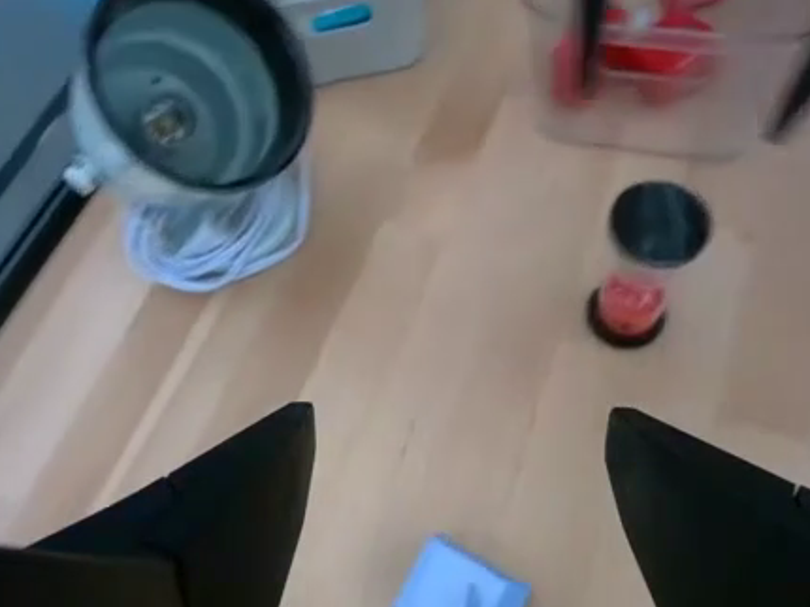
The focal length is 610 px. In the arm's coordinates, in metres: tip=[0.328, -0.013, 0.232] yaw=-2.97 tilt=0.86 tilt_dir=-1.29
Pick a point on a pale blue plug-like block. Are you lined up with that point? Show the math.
Pale blue plug-like block: at (460, 596)
Where the gripper would land, going straight down: (476, 577)
Error right in the picture ≈ -0.008 m
Error up in the picture ≈ -0.009 m
Picture right, in the arm's axes = (cos(yaw), sin(yaw)) = (cos(-2.97), sin(-2.97)) = (-0.985, -0.171)
Picture up, in the arm's axes = (-sin(yaw), cos(yaw)) = (0.171, -0.985)
Move = error right × picture right + error up × picture up = -0.008 × (-0.985, -0.171) + (-0.009) × (0.171, -0.985) = (0.006, 0.010) m
New position = tip + move = (0.328, -0.013) + (0.006, 0.010) = (0.334, -0.003) m
Length of the move = √(0.006² + 0.010²) = 0.012 m
Lined up (within 0.02 m)? 0.012 < 0.02, so yes
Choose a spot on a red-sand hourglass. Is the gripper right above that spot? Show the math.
Red-sand hourglass: at (650, 262)
Where the gripper would land, going straight down: (476, 577)
Error right in the picture ≈ 0.087 m
Error up in the picture ≈ 0.122 m
Picture right, in the arm's axes = (cos(yaw), sin(yaw)) = (cos(-2.97), sin(-2.97)) = (-0.985, -0.171)
Picture up, in the arm's axes = (-sin(yaw), cos(yaw)) = (0.171, -0.985)
Move = error right × picture right + error up × picture up = 0.087 × (-0.985, -0.171) + 0.122 × (0.171, -0.985) = (-0.065, -0.135) m
New position = tip + move = (0.328, -0.013) + (-0.065, -0.135) = (0.263, -0.148) m
Length of the move = √((-0.065)² + (-0.135)²) = 0.150 m
Lined up (within 0.02 m)? 0.150 ≥ 0.02, so no
